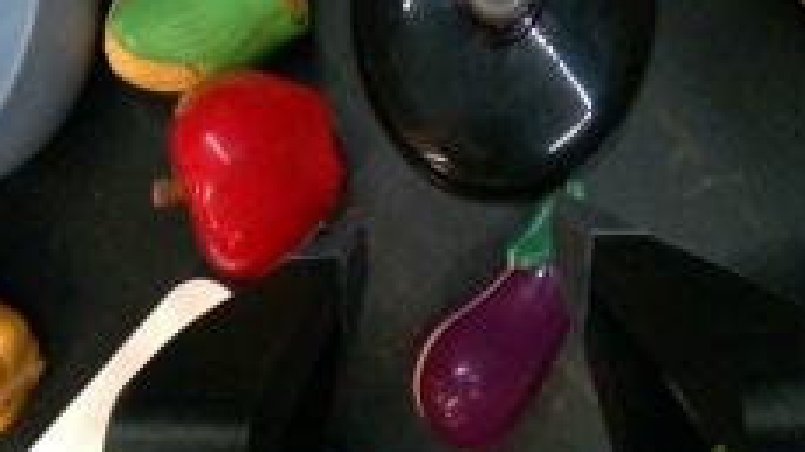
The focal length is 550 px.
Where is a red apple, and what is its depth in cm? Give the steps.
Location: (253, 155)
Endpoints: (183, 195), (335, 141)
Span in the image = sqrt((335 - 183)^2 + (195 - 141)^2) = 161 px
Actual span ≈ 5.2 cm
Distance from the camera = focal length * actual span / span in the image = 550 * 5.2 / 161 = 17.8 cm
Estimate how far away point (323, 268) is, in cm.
11.0
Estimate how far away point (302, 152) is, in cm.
19.0
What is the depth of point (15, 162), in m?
0.201
